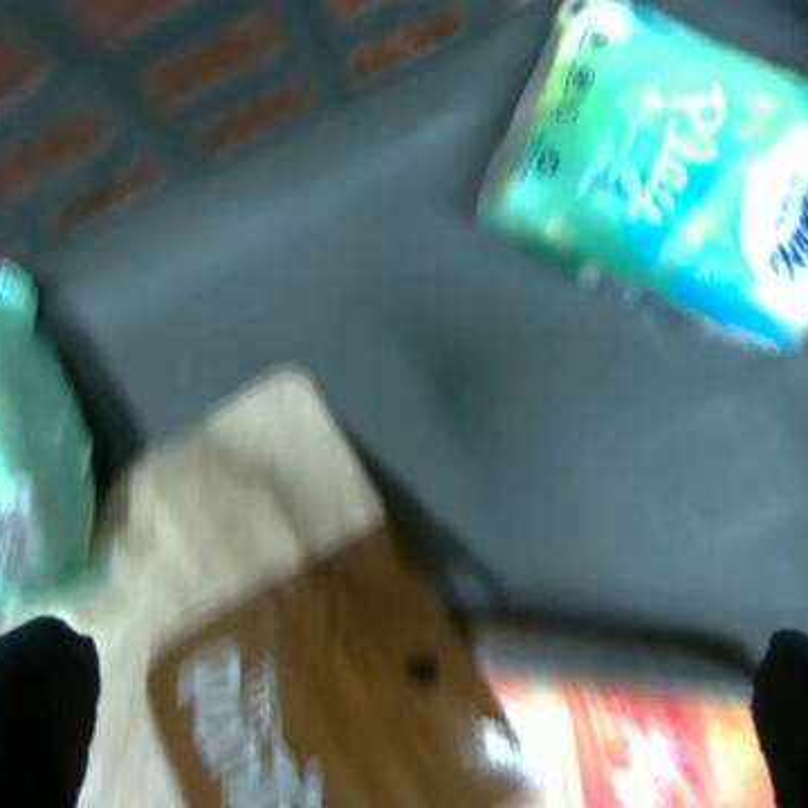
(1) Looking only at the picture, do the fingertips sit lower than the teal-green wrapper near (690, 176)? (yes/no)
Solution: Yes
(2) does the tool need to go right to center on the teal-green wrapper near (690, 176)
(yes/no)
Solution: Yes
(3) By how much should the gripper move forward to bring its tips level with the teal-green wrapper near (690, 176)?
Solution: About 0.082 metres
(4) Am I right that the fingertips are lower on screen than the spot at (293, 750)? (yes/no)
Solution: No
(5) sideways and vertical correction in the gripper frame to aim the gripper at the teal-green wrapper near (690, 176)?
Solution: Right 0.055 metres; up 0.049 metres
